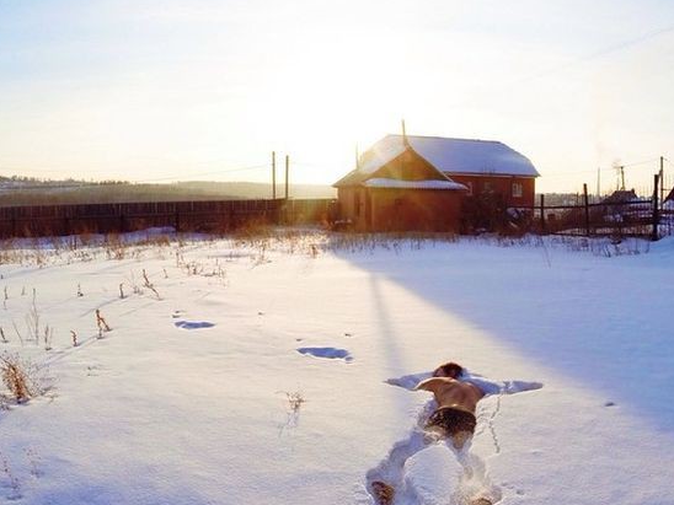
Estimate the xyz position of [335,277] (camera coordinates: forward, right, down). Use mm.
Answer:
(9224, -24, 391)

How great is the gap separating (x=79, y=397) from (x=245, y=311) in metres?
2.78

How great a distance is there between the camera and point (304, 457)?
281 centimetres

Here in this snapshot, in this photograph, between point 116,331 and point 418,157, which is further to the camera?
point 418,157

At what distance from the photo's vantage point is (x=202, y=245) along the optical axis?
16.6 m

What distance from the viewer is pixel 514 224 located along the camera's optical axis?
76.6 ft

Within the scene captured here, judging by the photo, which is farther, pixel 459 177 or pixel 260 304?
pixel 459 177

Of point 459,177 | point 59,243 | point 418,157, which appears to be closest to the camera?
point 59,243

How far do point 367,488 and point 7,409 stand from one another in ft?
7.01

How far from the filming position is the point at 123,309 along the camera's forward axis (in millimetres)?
6412

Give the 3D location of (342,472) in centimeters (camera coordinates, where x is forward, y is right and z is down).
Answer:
(268, 3, 102)

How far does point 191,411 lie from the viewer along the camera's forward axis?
3352 millimetres

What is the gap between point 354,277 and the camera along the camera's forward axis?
920 cm

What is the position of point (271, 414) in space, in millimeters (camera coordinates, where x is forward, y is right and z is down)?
(3319, -372, 924)

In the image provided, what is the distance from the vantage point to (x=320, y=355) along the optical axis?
4.58 metres

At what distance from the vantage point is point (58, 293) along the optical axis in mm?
7626

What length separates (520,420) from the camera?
10.6 ft

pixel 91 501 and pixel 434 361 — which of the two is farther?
pixel 434 361

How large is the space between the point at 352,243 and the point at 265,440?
41.2ft

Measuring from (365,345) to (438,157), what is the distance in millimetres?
31610

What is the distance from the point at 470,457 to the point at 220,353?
2365 millimetres

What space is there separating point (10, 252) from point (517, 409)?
49.9 feet

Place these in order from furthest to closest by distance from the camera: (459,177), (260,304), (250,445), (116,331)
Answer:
(459,177) → (260,304) → (116,331) → (250,445)
